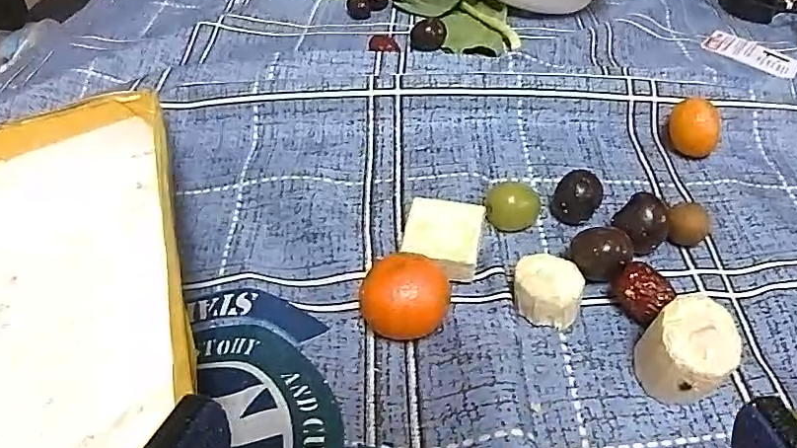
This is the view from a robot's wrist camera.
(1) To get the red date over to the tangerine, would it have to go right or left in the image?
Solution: left
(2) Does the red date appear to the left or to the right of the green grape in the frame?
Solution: right
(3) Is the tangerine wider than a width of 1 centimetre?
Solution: yes
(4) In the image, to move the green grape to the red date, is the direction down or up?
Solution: down
